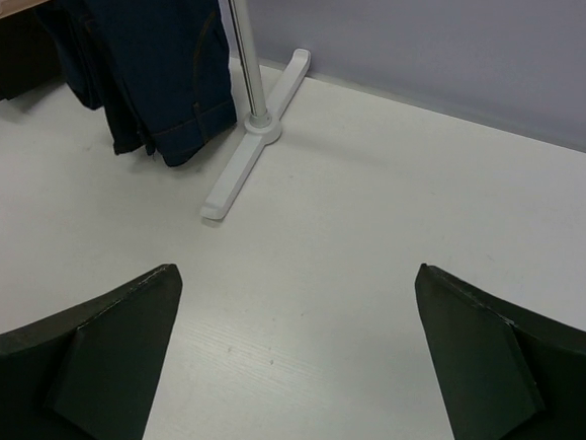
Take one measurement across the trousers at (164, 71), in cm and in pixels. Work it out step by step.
Real size ~ 21.8 cm
Opposite edges: (63, 71), (229, 71)
Size in the image = 229 - 63 = 166 px
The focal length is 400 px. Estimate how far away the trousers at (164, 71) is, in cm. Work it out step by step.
Distance from the camera = focal length * real size / size in the image = 400 * 21.8 / 166 = 52.5 cm
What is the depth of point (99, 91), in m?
0.52
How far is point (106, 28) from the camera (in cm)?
43.3
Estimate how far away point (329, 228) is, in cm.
56.4
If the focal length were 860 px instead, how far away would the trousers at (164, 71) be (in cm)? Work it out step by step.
Distance from the camera = focal length * real size / size in the image = 860 * 21.8 / 166 = 112.9 cm
